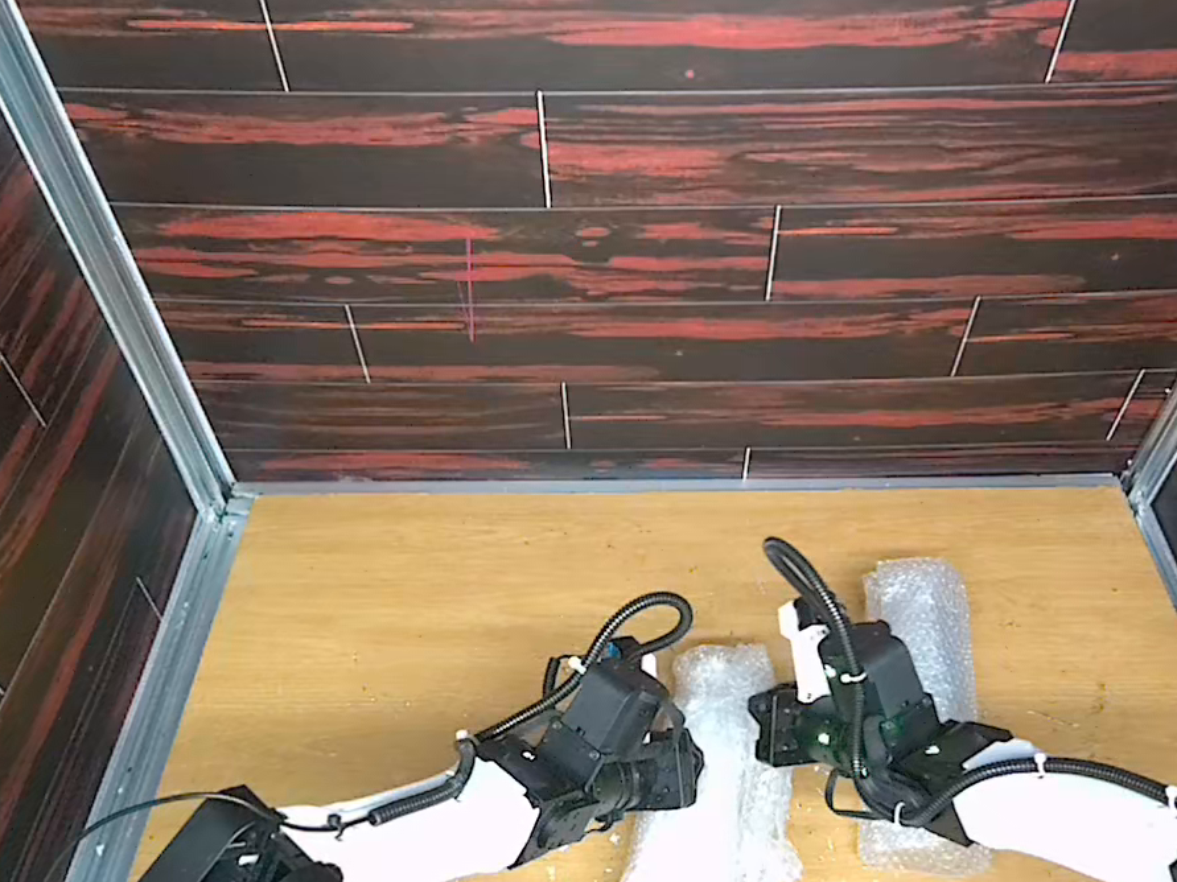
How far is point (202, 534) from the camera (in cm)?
124.1
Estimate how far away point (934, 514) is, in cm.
119.8
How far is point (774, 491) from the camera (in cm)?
123.2
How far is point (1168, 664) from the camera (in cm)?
107.5
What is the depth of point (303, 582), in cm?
112.8
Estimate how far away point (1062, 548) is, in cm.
116.0
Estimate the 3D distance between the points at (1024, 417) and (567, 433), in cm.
56.0
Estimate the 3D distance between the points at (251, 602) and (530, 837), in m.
0.608
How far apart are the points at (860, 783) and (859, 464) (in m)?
0.598
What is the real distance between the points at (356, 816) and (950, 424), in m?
0.906
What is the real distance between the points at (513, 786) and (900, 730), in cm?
28.6
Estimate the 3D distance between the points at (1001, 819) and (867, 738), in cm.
12.1
